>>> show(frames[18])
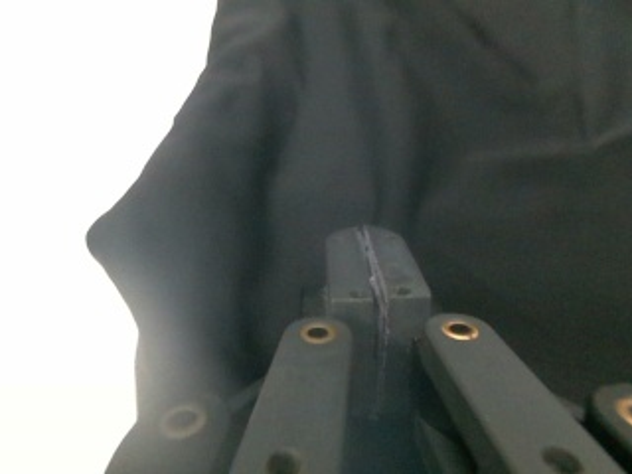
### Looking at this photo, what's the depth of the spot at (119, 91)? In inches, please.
~7.0 in

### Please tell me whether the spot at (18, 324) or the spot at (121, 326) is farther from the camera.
the spot at (18, 324)

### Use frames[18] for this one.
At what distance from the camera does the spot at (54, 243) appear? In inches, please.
~5.7 in

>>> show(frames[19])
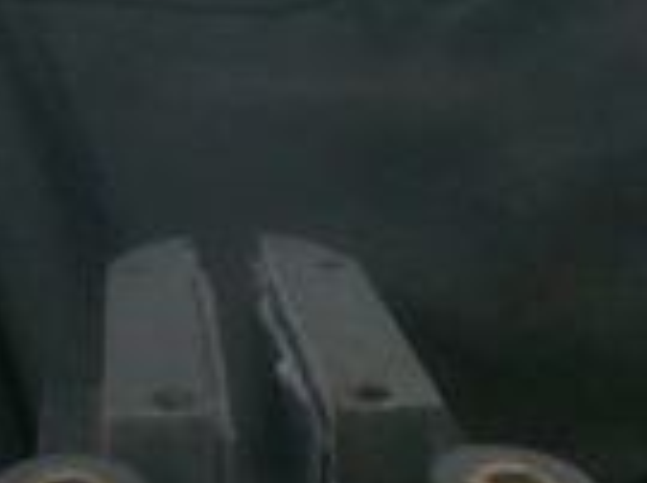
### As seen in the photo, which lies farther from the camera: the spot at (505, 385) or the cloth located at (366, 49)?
the cloth located at (366, 49)

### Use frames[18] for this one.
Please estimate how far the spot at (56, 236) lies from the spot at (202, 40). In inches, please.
~3.9 in

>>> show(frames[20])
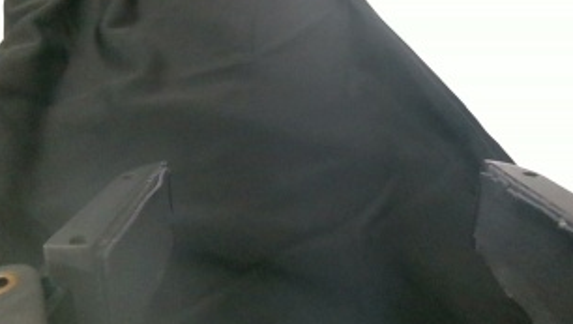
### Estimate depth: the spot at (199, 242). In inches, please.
~5.4 in

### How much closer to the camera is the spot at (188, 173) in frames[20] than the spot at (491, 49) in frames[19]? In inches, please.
1.9 in

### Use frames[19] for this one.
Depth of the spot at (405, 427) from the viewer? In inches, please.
~3.1 in

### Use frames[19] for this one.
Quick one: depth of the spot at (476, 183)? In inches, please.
~7.5 in

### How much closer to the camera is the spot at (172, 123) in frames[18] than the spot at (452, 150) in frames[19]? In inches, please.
1.3 in

